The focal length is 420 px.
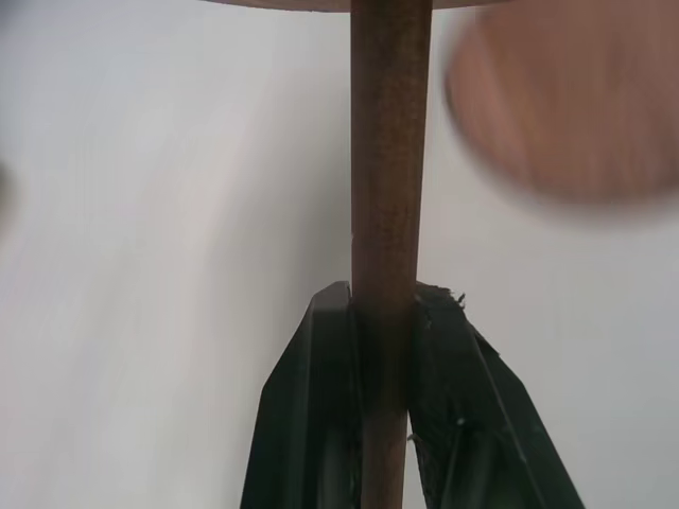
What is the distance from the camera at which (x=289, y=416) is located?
61 millimetres

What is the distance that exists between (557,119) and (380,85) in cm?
15.5

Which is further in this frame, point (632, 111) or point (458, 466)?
point (632, 111)

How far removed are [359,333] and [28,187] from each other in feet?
0.856

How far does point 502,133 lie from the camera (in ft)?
0.632

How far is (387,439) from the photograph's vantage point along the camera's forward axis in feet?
0.289

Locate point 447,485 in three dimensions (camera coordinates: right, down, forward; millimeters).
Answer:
(17, 36, 66)

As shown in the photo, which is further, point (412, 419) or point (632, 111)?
point (632, 111)

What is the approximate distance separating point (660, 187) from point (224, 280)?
0.669 ft

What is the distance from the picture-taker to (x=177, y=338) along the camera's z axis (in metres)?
0.214

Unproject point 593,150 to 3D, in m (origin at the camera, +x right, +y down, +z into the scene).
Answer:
(0.113, -0.047, 0.184)

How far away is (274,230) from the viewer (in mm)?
216

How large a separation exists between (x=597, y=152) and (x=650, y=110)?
1.17 inches

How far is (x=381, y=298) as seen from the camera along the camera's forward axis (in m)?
0.079

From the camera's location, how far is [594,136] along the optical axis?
0.606ft

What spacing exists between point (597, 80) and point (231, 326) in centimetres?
20.9

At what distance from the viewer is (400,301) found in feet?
0.261

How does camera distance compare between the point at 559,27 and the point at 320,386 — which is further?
the point at 559,27

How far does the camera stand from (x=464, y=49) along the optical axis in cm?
20.4

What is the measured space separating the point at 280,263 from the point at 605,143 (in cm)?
15.9

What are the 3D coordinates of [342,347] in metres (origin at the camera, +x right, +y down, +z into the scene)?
(0.001, 0.015, 0.071)
